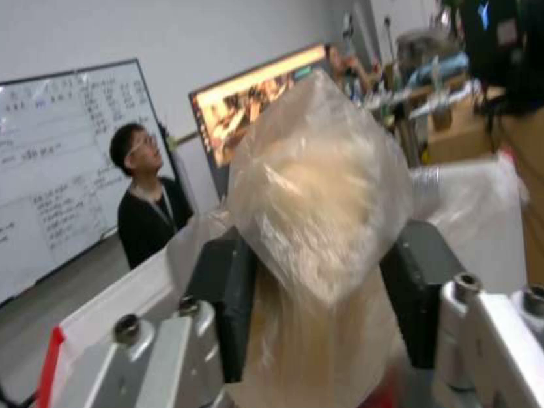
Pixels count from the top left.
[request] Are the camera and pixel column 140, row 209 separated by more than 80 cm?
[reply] Yes.
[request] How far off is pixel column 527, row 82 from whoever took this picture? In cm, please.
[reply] 120.8 cm.
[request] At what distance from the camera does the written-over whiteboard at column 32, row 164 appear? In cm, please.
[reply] 210.0 cm.
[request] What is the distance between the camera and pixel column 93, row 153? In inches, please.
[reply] 94.9 in.
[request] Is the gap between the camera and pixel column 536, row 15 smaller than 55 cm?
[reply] No.
